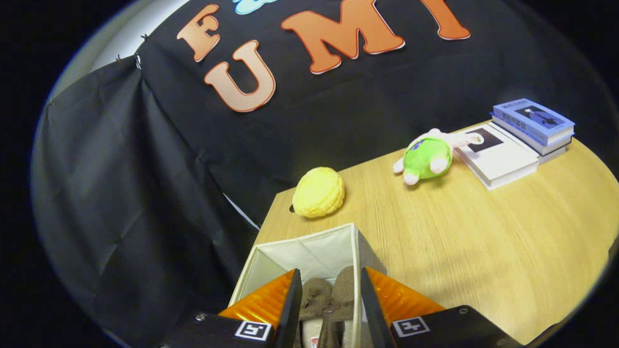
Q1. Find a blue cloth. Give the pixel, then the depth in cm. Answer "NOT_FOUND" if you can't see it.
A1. NOT_FOUND

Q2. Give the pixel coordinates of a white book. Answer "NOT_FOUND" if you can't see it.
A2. (498, 156)

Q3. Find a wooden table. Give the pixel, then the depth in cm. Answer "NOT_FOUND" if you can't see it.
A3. (486, 247), 23.9cm

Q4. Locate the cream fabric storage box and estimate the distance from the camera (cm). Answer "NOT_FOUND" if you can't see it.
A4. (323, 238), 27.6cm

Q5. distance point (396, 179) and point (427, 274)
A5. 34.0cm

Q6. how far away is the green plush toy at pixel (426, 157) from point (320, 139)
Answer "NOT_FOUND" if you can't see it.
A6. 46.4cm

